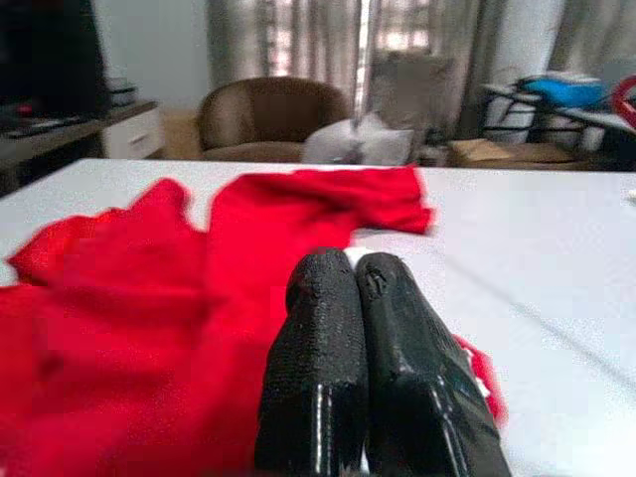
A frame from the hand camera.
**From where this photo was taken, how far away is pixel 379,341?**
66 mm

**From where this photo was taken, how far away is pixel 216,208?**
381 mm

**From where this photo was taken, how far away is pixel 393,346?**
64 mm

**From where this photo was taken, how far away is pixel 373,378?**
63 mm

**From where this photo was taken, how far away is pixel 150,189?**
342 mm

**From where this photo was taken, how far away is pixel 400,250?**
452 mm

